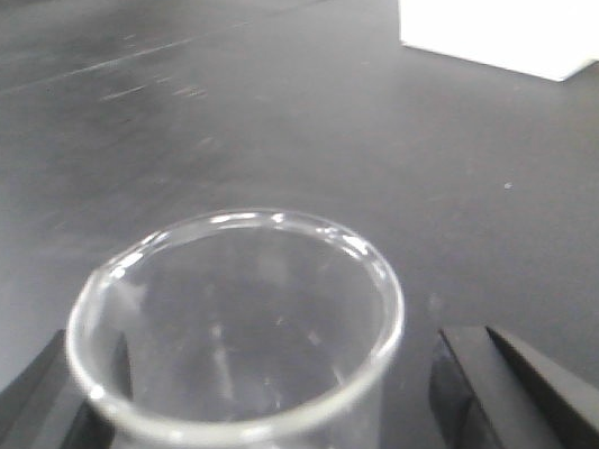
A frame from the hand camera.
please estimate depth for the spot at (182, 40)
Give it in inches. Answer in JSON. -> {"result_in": 20.1}
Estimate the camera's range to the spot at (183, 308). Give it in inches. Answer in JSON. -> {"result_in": 5.7}
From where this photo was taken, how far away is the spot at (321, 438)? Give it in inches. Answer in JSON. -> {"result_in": 6.1}
